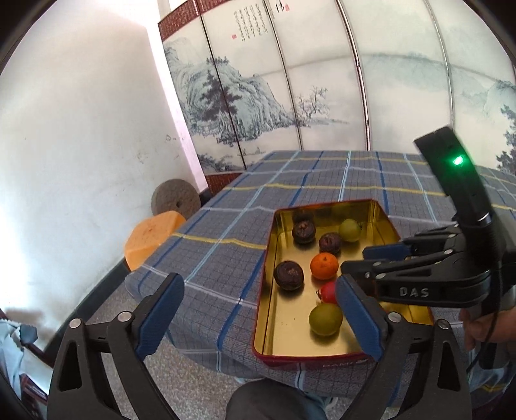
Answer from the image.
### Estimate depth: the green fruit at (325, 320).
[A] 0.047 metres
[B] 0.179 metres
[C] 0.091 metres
B

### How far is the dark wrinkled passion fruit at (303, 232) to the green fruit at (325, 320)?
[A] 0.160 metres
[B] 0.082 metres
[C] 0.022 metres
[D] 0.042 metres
A

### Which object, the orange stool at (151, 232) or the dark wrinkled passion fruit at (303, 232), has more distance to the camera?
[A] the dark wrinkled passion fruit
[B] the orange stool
B

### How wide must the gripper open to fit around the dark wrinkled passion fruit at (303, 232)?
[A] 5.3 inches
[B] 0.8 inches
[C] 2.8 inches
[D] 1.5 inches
D

